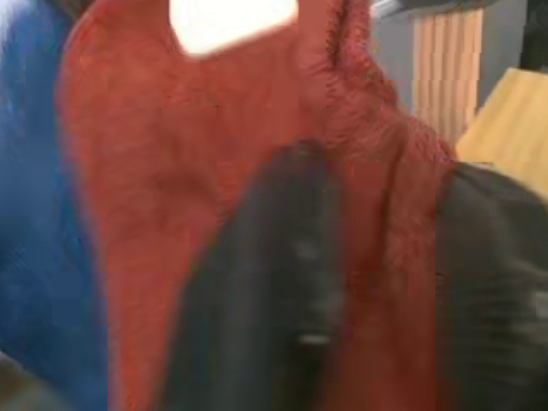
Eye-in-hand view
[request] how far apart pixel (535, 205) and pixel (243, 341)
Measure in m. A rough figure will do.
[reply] Approximately 0.04 m.
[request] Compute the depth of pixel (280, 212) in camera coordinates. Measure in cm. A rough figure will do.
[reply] The camera is 8 cm from pixel (280, 212).
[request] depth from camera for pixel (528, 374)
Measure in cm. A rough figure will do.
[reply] Depth: 7 cm.
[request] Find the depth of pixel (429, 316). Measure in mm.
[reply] Roughly 98 mm.
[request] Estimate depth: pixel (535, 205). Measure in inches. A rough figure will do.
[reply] Somewhere near 3 in.
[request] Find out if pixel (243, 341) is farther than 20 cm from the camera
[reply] No.
